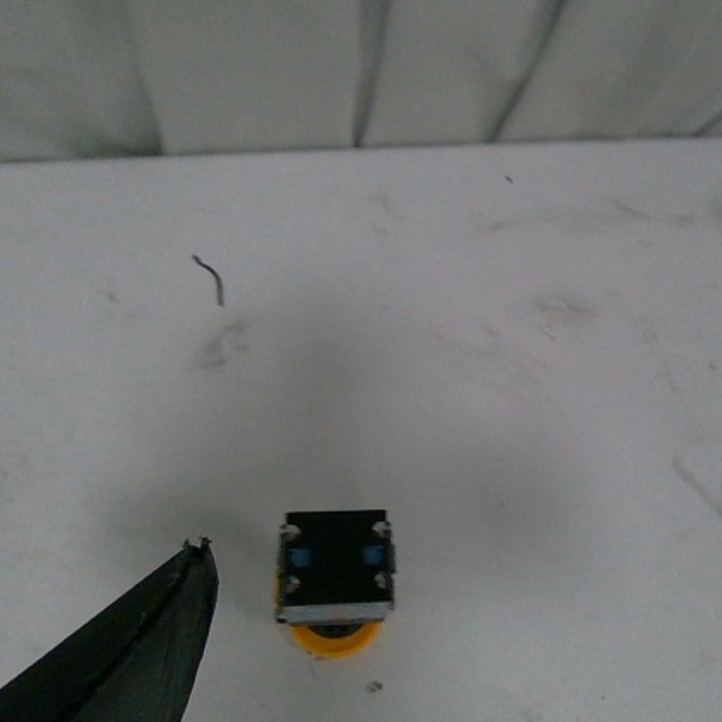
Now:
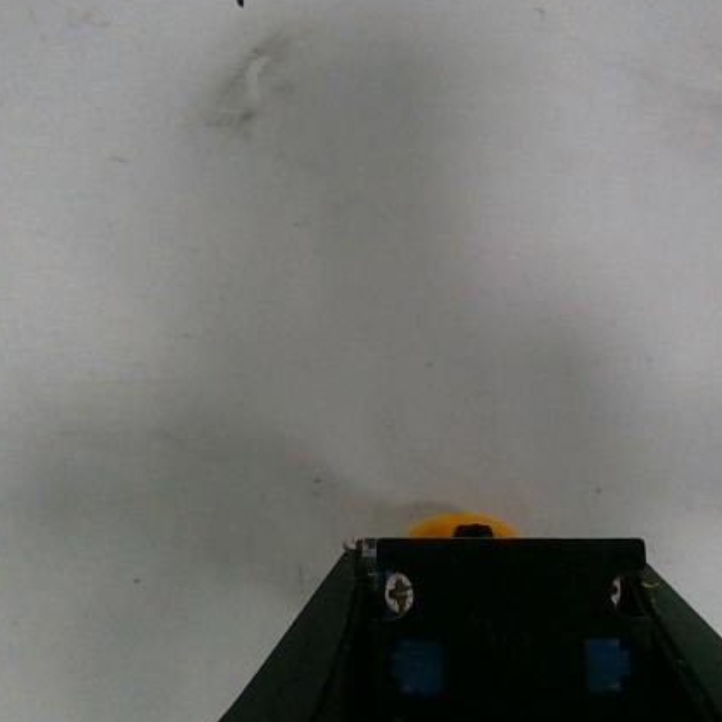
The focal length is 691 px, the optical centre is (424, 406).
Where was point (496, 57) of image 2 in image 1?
[358, 330]
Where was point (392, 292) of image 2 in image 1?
[297, 452]
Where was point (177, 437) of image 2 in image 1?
[172, 530]
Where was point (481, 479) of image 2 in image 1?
hidden
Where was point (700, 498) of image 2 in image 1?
[469, 560]
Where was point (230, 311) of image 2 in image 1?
[206, 463]
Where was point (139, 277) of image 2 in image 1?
[157, 445]
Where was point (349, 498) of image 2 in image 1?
[268, 562]
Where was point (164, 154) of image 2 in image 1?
[175, 382]
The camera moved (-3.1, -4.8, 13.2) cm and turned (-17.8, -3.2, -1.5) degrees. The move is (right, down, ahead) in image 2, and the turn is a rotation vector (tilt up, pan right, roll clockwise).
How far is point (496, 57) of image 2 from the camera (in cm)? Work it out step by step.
Same point in image 1: (358, 330)
Lens distortion: small
Corrected for the turn = (358, 330) rotated by (17.8, 3.2, 1.5) degrees = (398, 97)
Parallax in x = 398 - 496 = -98 px
Pixels from centre = 398 - 424 = -26 px
Depth = (focal length · move right - pixels from centre · move ahead) / parallax = (691 · (-3.1) - (-26) · 13.2) / (-98) = (-2142.1 - (-343.2)) / (-98) = -1798.9 / (-98) = 18.4 cm
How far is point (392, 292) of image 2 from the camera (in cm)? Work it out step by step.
Same point in image 1: (297, 452)
Lens distortion: small
Corrected for the turn = (297, 452) rotated by (17.8, 3.2, 1.5) degrees = (335, 231)
Parallax in y = 231 - 292 = -61 px
Pixels from centre = 231 - 406 = -175 px
Depth = (focal length · move down - pixels from centre · move ahead) / parallax = (691 · (-4.8) - (-175) · 13.2) / (-61) = (-3316.8 - (-2310)) / (-61) = -1006.8 / (-61) = 16.5 cm
